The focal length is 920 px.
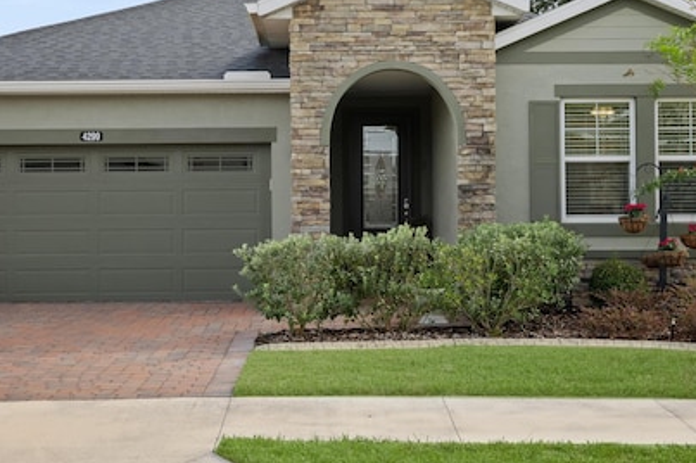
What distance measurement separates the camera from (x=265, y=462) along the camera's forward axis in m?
5.42

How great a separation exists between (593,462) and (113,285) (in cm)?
931

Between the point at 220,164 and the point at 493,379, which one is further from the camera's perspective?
the point at 220,164

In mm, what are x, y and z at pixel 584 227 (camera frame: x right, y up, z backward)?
(3161, 62, -12439)

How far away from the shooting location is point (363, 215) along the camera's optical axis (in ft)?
55.8

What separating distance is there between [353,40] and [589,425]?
7.10m

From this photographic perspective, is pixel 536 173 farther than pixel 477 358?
Yes

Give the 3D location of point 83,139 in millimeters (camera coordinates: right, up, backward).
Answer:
(-3796, 1327, -13156)

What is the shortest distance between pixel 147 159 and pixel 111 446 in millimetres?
8035

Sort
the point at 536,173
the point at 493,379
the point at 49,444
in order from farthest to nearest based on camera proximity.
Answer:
the point at 536,173 → the point at 493,379 → the point at 49,444

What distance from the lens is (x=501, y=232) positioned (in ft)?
34.9

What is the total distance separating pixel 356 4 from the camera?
1209 centimetres

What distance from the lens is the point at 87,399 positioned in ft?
23.5

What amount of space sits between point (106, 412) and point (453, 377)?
9.18 feet

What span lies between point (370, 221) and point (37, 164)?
6261 millimetres

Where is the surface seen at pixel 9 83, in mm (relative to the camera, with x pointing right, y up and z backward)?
(-4722, 2058, -12715)

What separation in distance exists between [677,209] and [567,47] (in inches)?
105

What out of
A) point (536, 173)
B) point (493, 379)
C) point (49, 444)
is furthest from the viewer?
point (536, 173)

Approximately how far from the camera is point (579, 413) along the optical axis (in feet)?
22.0

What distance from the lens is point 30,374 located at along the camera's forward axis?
819 centimetres

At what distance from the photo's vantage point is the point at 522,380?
24.9ft

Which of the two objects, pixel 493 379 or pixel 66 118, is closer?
pixel 493 379

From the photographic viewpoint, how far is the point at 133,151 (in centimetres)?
1339
